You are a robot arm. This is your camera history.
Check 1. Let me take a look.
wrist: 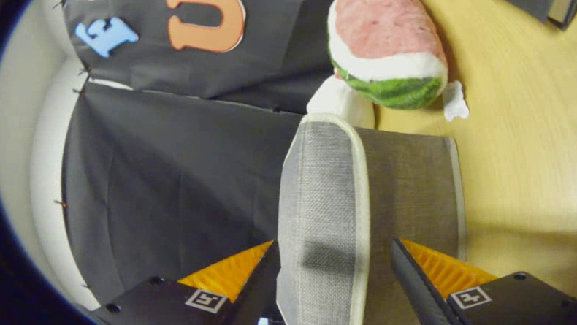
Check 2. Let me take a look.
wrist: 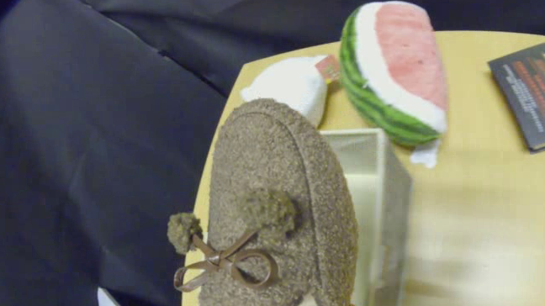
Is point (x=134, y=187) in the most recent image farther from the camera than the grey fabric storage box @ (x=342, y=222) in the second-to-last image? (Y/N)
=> Y
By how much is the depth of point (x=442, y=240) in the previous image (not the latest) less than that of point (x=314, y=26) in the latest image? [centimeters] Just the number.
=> 44.8
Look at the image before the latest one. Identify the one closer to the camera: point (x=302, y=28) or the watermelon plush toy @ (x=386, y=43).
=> watermelon plush toy @ (x=386, y=43)
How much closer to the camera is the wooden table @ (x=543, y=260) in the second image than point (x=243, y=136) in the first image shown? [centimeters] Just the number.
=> 82.2
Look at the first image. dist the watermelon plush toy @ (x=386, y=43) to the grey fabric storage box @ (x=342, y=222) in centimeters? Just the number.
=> 21.2
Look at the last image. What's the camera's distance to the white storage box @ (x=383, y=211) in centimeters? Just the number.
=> 19.5
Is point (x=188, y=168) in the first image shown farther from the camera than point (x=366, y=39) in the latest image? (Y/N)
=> Y
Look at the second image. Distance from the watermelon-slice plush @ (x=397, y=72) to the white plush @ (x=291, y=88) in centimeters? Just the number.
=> 16.2
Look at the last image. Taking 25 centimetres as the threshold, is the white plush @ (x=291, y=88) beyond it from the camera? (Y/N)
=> Y
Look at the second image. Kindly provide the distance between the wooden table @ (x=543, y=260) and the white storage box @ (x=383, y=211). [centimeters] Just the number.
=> 25.0
